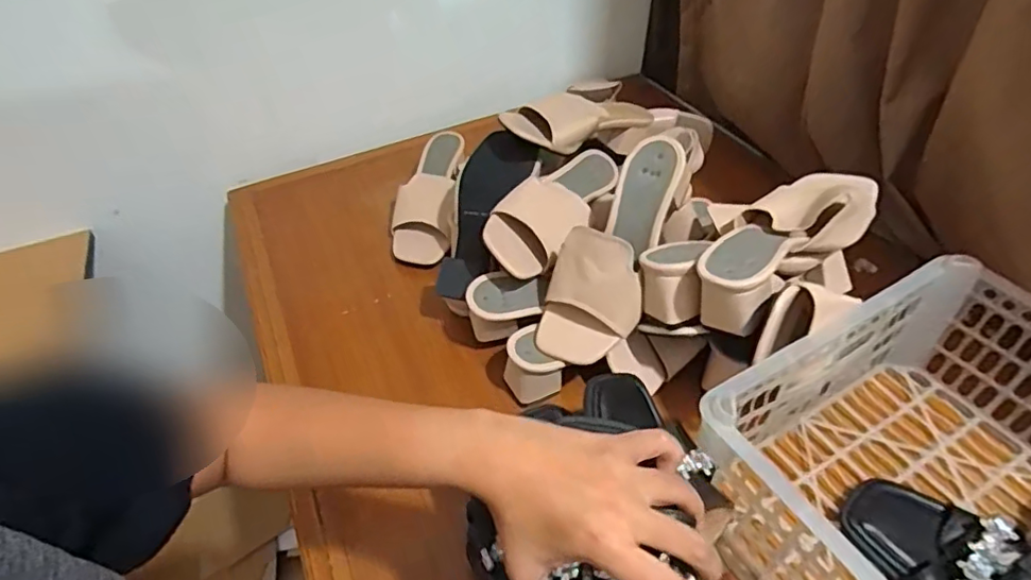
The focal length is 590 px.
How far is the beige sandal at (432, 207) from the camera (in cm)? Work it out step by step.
Edges: (440, 131), (422, 267)
Real size: about 19.3 cm
Size in pixels = sqrt((440 - 422)^2 + (267 - 131)^2) = 137 px
Depth = focal length * real size / size in pixels = 590 * 19.3 / 137 = 83.1 cm
